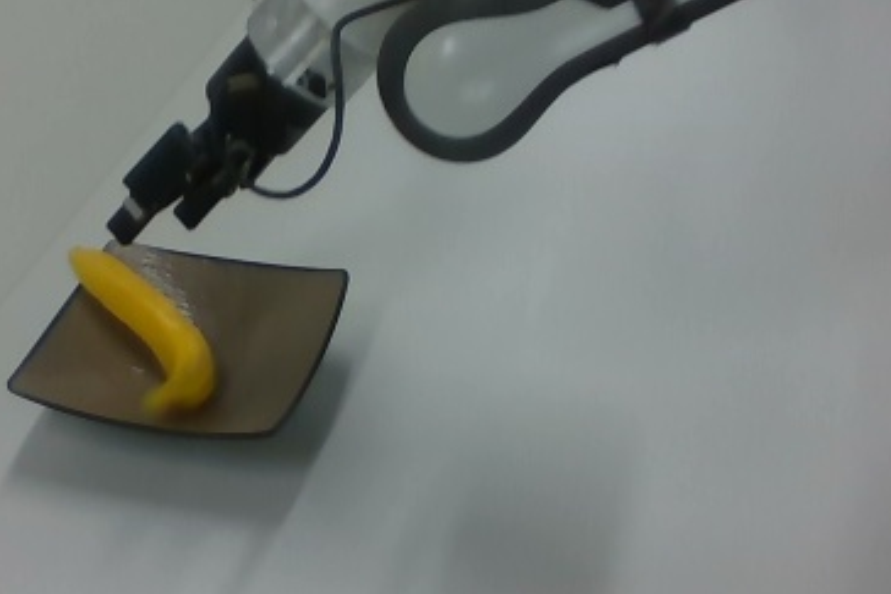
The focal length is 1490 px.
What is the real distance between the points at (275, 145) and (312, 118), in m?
0.03
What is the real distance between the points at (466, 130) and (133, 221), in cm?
26.8
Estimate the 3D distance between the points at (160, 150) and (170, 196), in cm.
4.1
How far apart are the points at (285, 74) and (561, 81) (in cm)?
19.7
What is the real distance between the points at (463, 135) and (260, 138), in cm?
18.2
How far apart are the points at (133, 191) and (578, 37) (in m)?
0.32
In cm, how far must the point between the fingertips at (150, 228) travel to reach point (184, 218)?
4.4
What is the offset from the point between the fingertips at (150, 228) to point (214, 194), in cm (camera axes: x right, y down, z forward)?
4.6, -2.7, 2.0
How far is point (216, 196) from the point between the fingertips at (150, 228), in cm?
5.7
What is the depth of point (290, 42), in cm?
95.9
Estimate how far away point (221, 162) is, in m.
1.03
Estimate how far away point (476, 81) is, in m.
0.84
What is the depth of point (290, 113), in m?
0.99
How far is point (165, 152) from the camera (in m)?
0.99
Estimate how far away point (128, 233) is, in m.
1.04
